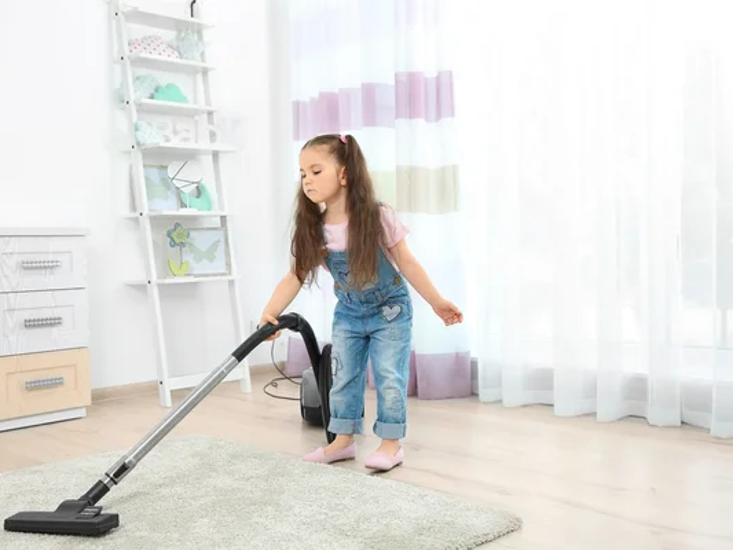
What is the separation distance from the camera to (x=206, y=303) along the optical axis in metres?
3.44

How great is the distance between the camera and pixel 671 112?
2.33 metres

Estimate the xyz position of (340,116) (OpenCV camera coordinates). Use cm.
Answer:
(-11, -65, 328)

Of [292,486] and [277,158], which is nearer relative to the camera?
[292,486]

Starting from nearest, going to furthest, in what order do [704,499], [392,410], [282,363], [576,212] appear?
[704,499]
[392,410]
[576,212]
[282,363]

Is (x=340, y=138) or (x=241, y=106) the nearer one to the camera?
(x=340, y=138)

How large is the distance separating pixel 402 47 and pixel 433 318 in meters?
1.02

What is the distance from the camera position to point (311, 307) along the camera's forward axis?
3.43m

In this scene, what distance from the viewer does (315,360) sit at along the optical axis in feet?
7.07

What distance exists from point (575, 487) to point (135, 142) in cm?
209

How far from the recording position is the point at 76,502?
157 centimetres

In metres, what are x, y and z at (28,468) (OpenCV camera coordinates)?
(-0.85, 0.49, 2.01)

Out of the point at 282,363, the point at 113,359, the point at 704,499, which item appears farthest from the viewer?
the point at 282,363

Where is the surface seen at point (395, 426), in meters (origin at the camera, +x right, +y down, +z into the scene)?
(0.07, 0.38, 2.01)

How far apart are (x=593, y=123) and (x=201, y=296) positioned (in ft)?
5.84

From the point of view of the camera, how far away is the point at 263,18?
3.70 m

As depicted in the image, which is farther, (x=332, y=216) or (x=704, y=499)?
(x=332, y=216)

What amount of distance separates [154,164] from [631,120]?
1856mm

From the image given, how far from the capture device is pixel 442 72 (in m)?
2.90

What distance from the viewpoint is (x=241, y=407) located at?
9.42 ft

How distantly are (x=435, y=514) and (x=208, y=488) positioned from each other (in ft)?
1.78

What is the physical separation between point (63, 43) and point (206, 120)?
636mm

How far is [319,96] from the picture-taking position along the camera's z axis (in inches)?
133
